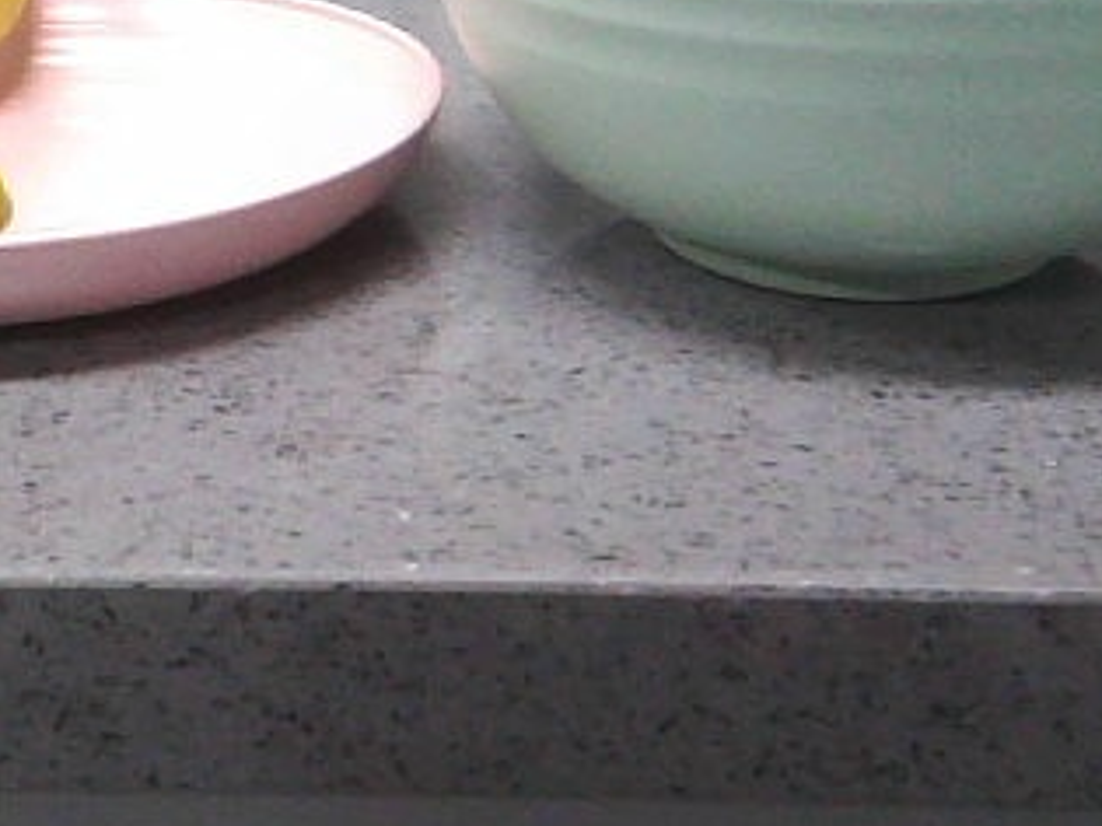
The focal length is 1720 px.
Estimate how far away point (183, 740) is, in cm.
26.3
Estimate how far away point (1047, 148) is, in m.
0.282
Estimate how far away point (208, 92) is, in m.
0.458
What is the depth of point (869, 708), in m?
0.259
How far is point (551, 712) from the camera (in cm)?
26.0
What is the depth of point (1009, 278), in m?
0.346
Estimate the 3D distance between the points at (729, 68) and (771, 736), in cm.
10.7
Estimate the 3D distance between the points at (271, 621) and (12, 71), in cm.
25.5
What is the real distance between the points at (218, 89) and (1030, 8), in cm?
24.5
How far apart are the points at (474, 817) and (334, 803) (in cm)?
2.4
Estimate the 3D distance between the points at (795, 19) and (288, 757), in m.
0.140
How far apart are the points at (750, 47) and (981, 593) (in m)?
0.093
